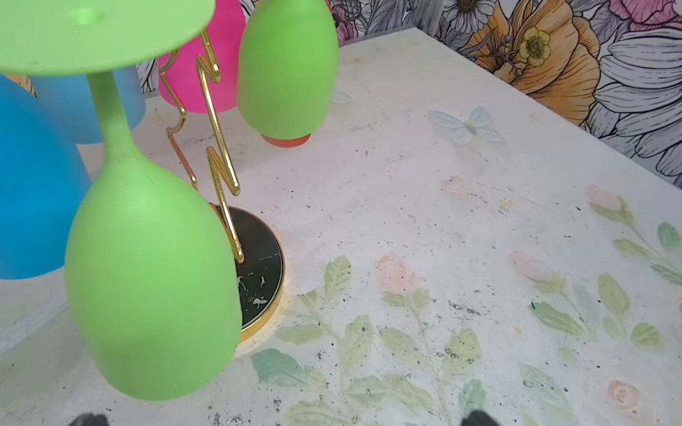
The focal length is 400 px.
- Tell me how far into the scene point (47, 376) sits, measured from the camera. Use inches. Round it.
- 12in.
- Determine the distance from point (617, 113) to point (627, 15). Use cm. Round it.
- 14cm.
